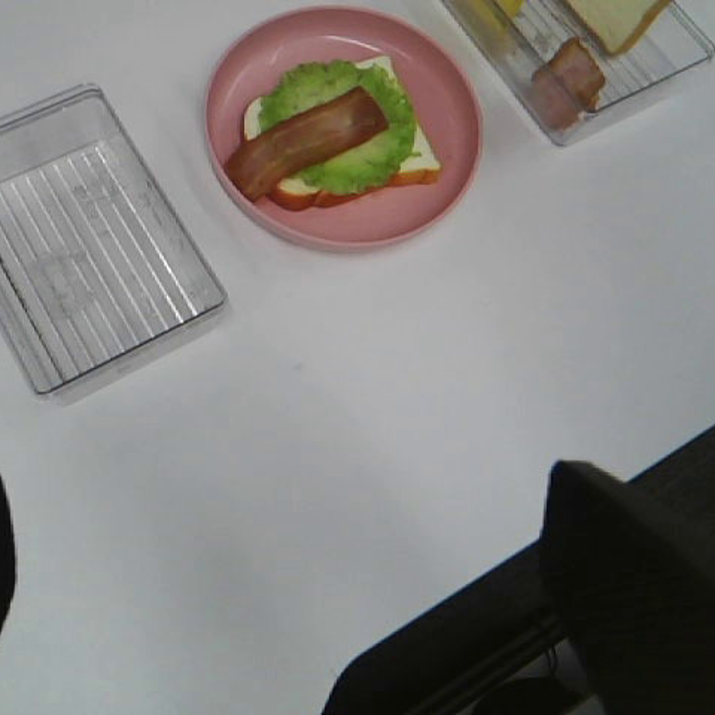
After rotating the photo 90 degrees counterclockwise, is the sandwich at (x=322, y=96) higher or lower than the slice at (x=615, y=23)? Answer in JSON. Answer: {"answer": "lower"}
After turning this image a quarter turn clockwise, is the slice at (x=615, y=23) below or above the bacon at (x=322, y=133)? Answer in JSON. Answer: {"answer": "below"}
